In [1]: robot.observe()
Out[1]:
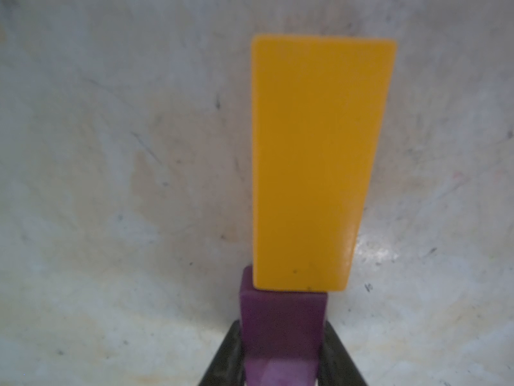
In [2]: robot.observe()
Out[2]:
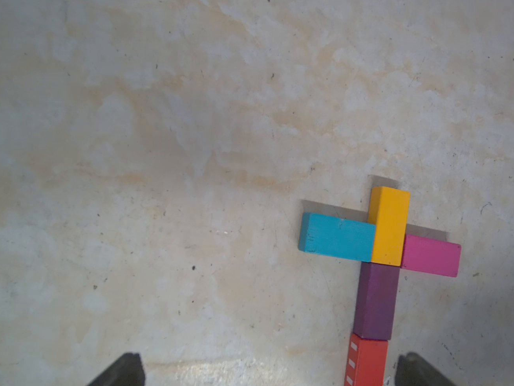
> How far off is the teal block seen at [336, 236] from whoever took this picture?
20.6 cm
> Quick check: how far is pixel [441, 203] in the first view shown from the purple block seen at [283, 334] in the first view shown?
6.4 cm
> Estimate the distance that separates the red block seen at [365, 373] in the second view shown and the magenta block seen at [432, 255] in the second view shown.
10.9 cm
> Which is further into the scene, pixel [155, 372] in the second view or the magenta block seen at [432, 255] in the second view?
the magenta block seen at [432, 255] in the second view
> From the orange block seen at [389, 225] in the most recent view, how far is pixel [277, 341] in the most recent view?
12.8 cm
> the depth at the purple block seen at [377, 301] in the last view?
21.2 cm
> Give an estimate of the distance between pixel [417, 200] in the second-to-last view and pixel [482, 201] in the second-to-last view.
2.0 cm
